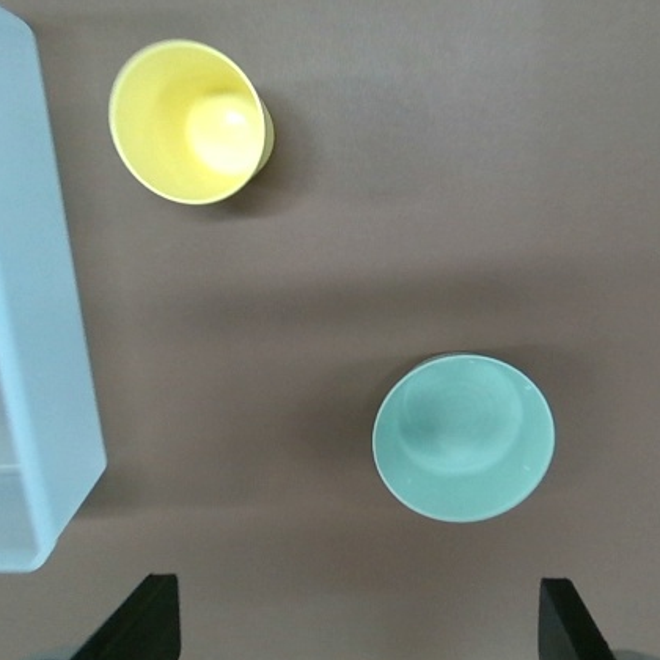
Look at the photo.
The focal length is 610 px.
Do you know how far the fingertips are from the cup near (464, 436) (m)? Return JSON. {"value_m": 0.299}
